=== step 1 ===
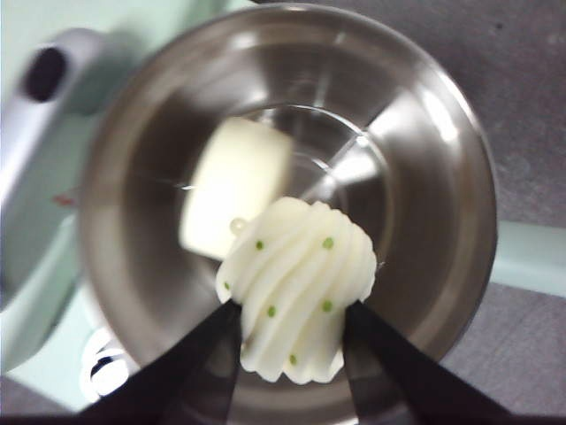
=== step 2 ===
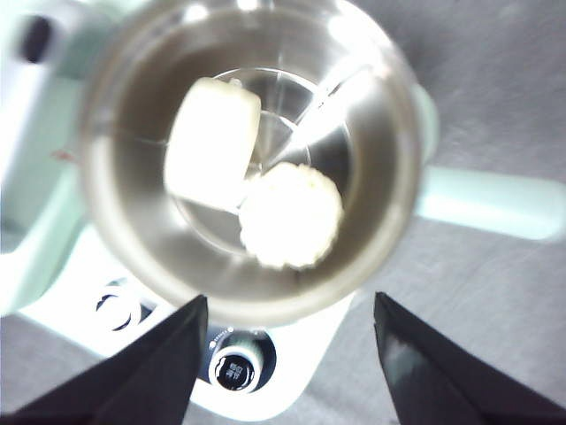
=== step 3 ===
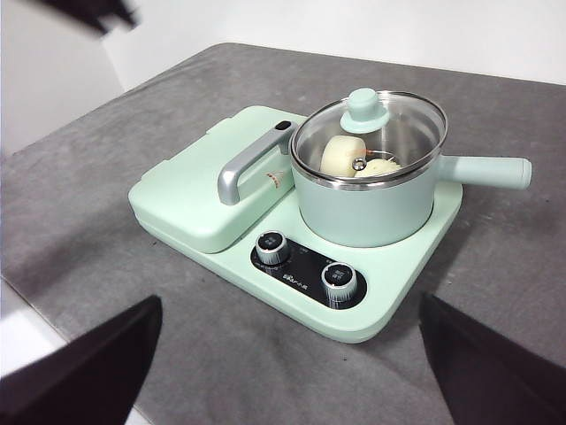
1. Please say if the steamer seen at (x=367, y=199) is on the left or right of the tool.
Pretty sure it's right.
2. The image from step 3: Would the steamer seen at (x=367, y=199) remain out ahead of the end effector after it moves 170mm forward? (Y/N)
Y
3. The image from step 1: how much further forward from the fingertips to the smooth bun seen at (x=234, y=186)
The smooth bun seen at (x=234, y=186) is 50mm ahead.
